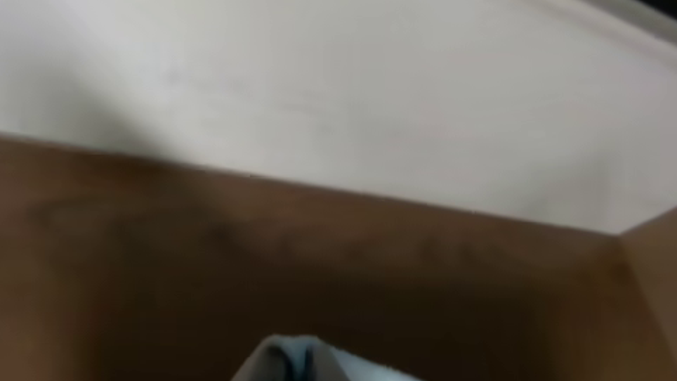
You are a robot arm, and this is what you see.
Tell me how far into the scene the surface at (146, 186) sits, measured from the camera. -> Around 546 mm.
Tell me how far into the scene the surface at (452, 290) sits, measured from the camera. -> Around 711 mm.
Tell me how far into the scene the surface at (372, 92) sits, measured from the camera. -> Around 539 mm.
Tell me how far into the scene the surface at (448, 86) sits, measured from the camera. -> Around 558 mm.
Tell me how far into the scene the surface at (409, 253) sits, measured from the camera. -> Around 705 mm.
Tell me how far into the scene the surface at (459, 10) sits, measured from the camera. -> Around 473 mm.
